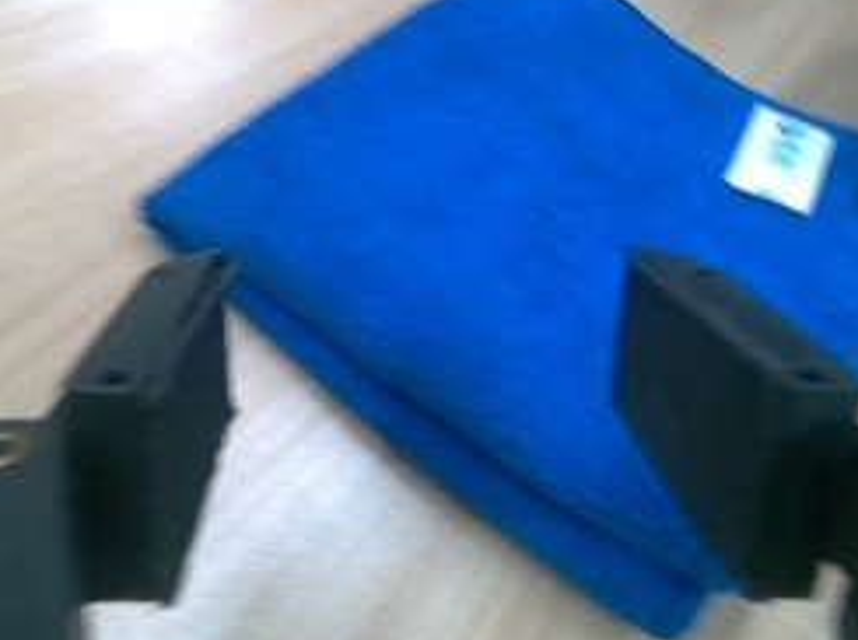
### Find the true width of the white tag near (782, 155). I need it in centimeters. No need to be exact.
2 cm

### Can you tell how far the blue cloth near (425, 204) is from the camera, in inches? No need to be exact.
7 in

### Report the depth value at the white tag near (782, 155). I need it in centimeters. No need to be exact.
20 cm

